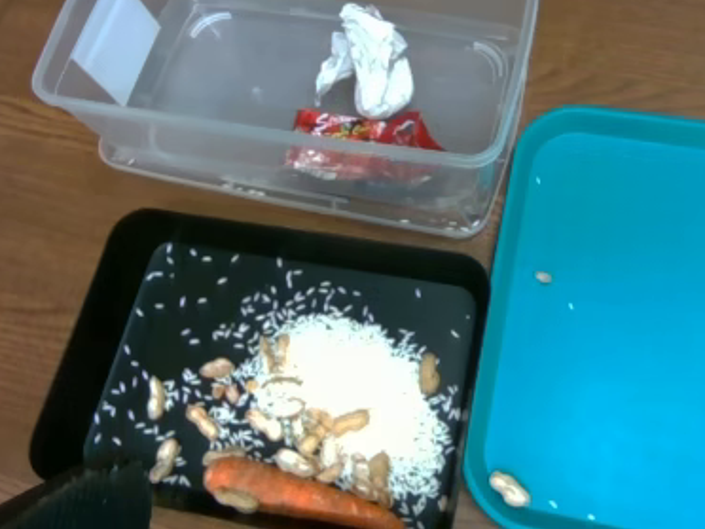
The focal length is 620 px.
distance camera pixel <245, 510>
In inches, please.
The camera is 15.6 in from pixel <245, 510>.

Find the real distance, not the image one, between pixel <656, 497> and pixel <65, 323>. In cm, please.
~42.7 cm

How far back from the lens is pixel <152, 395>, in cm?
The depth is 44.6 cm.

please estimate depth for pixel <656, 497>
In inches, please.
It's 13.9 in away.

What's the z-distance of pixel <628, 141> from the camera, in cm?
Roughly 43.9 cm from the viewpoint.

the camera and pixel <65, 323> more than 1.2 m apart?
no

